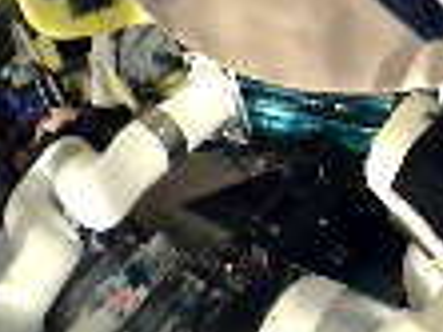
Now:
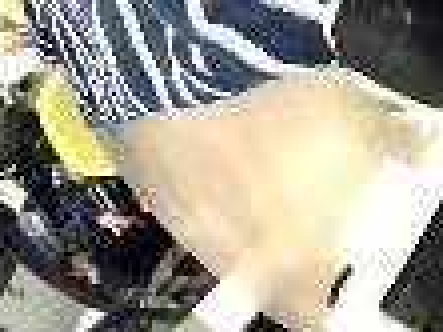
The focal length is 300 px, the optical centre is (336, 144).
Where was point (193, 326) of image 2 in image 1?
[156, 115]
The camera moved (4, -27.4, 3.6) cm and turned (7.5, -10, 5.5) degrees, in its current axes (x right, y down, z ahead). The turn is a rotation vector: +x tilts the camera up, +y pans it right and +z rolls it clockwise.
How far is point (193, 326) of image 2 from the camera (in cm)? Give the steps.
Match in image 1: (156, 115)
Lens distortion: too large to triangulate
Depth by eye ≈ 43.8 cm
